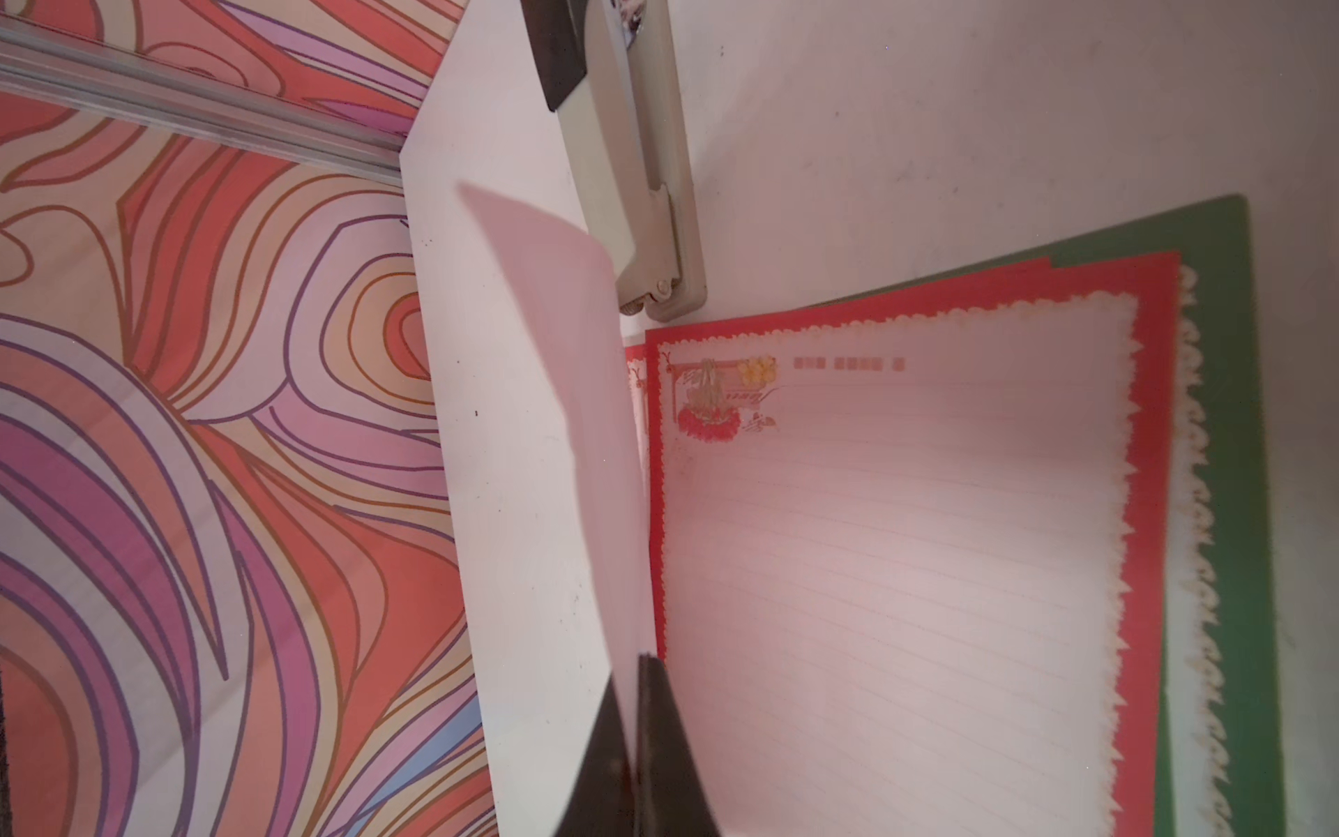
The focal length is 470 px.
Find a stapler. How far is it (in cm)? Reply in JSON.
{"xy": [602, 44], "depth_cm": 19.8}
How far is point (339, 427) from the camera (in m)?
0.457
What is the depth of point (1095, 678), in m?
0.126
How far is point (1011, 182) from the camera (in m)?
0.133
